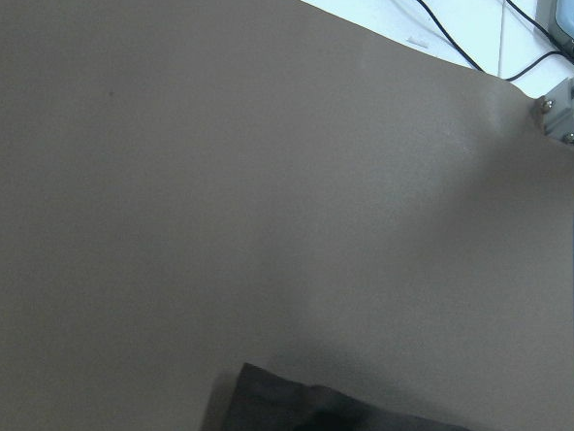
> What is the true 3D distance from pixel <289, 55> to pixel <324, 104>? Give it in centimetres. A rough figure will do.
approximately 4 centimetres
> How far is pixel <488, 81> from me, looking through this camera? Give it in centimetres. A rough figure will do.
approximately 30 centimetres
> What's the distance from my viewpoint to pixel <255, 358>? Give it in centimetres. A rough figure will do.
approximately 20 centimetres
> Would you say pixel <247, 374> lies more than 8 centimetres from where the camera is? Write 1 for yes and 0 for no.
1
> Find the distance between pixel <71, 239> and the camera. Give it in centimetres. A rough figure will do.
approximately 20 centimetres
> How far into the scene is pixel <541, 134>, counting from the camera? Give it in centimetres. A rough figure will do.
approximately 29 centimetres
